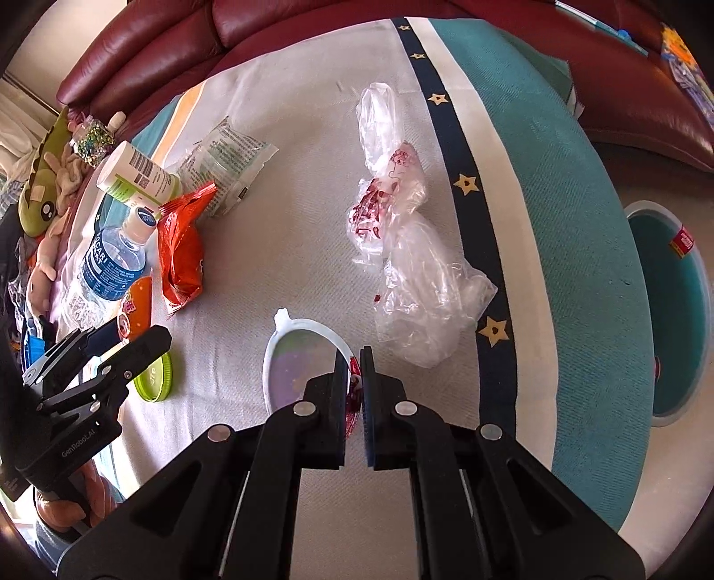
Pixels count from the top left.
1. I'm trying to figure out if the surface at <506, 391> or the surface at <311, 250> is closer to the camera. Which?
Comparing how far the surface at <506, 391> and the surface at <311, 250> are from the camera, the nearer is the surface at <506, 391>.
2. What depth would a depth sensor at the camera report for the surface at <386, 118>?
The surface at <386, 118> is at a depth of 5.1 inches.
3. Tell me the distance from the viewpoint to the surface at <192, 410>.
The z-distance from the camera to the surface at <192, 410> is 6.4 inches.
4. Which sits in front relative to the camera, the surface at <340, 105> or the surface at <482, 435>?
Measured from the camera, the closer of the surface at <340, 105> and the surface at <482, 435> is the surface at <482, 435>.
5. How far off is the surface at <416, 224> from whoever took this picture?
The surface at <416, 224> lies at roughly 4.7 inches from the camera.
